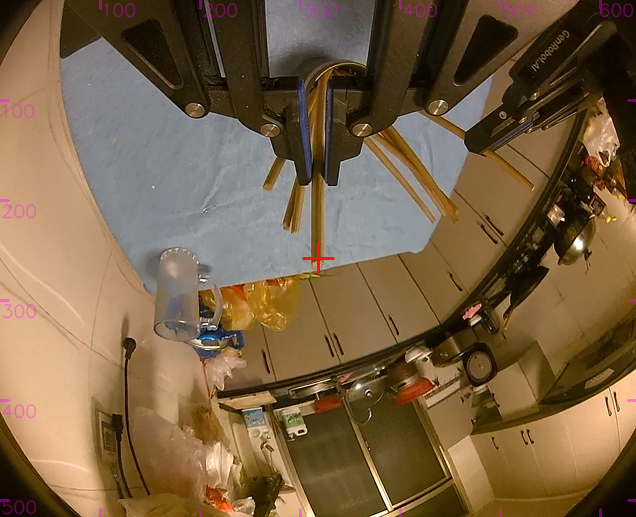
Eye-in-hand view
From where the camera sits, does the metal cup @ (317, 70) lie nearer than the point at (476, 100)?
yes
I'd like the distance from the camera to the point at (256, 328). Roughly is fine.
133 centimetres
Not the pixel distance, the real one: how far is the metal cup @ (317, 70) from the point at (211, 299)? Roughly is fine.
74 centimetres
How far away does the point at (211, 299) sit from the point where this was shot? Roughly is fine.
74 centimetres
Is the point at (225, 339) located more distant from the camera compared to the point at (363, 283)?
no
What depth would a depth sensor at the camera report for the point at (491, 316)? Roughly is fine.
141 centimetres
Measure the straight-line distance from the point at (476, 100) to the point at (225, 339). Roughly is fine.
98 centimetres
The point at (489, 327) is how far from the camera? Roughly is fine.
138 centimetres
